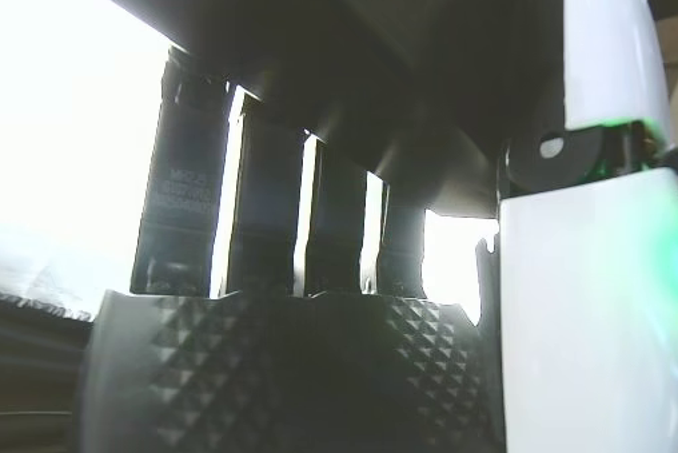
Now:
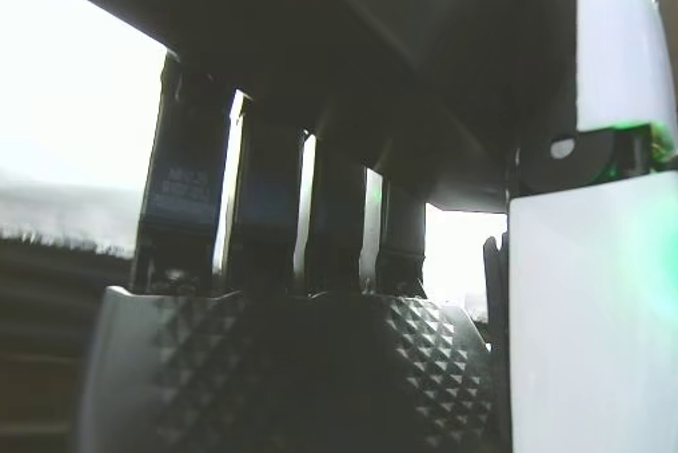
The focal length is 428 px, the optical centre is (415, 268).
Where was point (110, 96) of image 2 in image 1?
out of view
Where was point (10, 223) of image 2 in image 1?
out of view
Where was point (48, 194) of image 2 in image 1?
out of view
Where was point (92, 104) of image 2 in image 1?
out of view
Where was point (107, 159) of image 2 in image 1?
out of view
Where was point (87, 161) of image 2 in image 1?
out of view
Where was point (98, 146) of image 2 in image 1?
out of view
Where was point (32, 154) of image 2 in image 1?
out of view
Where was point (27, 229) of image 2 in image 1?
out of view
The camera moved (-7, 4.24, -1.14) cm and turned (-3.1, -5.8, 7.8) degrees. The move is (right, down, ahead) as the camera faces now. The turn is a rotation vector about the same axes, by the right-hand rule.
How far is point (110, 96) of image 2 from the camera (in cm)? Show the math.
Same point in image 1: out of view, so can't triangulate
Estimated depth ≈ 28.1 cm
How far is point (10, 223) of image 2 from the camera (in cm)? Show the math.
Same point in image 1: out of view, so can't triangulate
Estimated depth ≈ 27.1 cm
